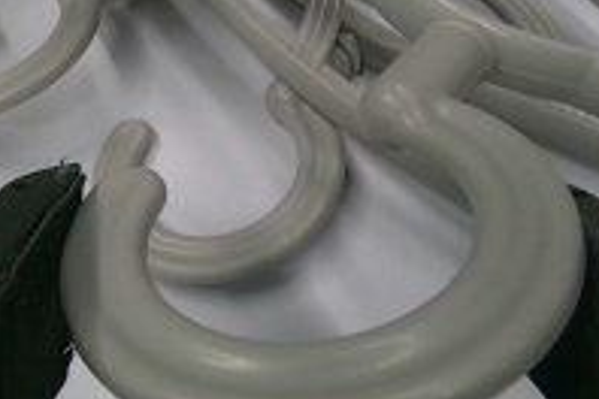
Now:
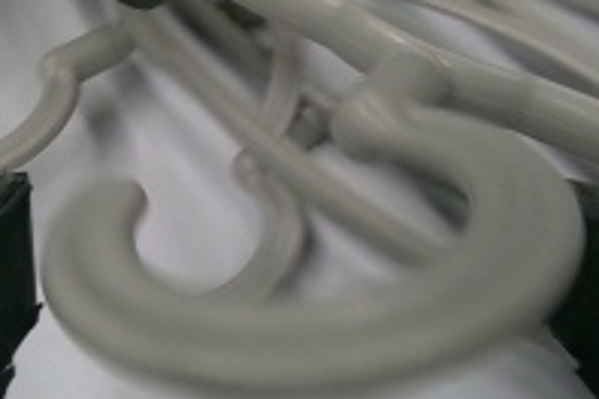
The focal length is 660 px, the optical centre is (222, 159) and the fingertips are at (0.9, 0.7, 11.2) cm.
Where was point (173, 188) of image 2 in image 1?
[201, 111]
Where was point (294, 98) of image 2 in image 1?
[334, 27]
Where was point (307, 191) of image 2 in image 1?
[344, 124]
